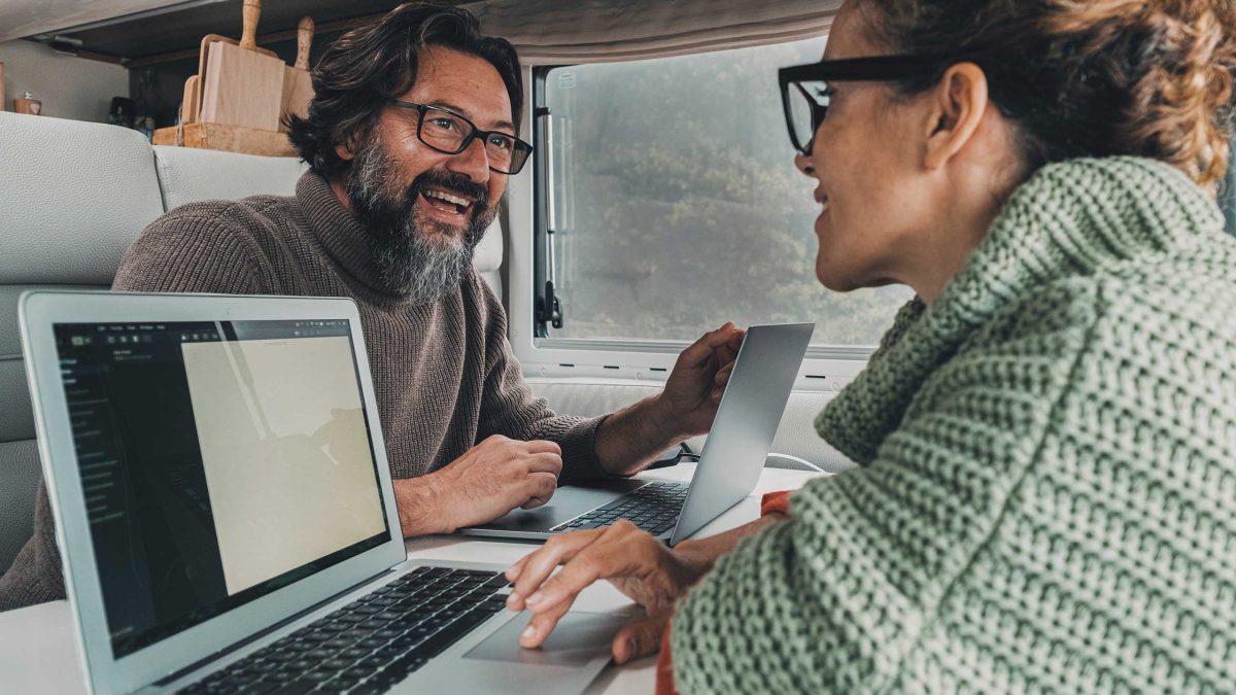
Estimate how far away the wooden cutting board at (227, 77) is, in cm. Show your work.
Edge pixels: (185, 83), (284, 82)
Physical span ≈ 21.3 cm
Apparent span = sqrt((284 - 185)^2 + (83 - 82)^2) = 99 px
Focal length ≈ 930 px
Distance = focal length * physical span / apparent span = 930 * 21.3 / 99 = 200.1 cm
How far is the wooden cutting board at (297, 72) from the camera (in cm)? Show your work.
Edge pixels: (301, 19), (290, 124)
Physical span ≈ 25.8 cm
Apparent span = sqrt((301 - 290)^2 + (124 - 19)^2) = 106 px
Distance = focal length * physical span / apparent span = 930 * 25.8 / 106 = 226.4 cm
